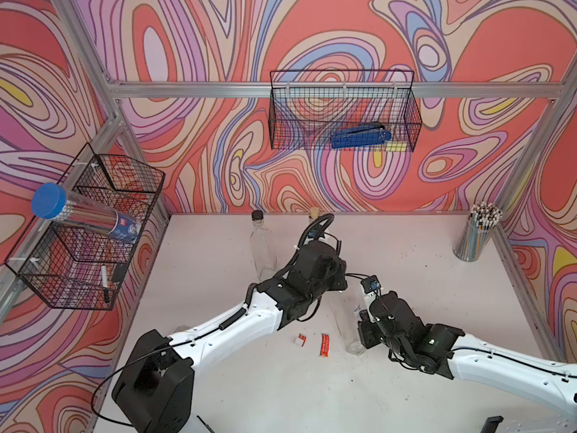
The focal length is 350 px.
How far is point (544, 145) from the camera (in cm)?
102.0
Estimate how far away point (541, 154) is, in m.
1.035
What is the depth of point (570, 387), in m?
0.450
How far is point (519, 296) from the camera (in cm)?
104.1
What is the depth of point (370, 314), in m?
0.636
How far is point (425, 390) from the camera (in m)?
0.853
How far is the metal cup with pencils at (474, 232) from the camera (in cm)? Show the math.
Actual size ~ 19.6 cm
Edge pixels: (459, 259), (490, 204)
Apparent size = sqrt((490 - 459)**2 + (259 - 204)**2) = 63 px
Depth = focal length * actual size / apparent size = 350 * 19.6 / 63 = 108.9 cm
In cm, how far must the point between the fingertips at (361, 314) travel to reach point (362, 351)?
11.2
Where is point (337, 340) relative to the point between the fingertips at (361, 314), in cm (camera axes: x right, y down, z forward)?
-5.3, 8.8, 9.1
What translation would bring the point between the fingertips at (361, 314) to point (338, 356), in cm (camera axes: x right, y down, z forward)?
-5.1, 12.2, 6.6
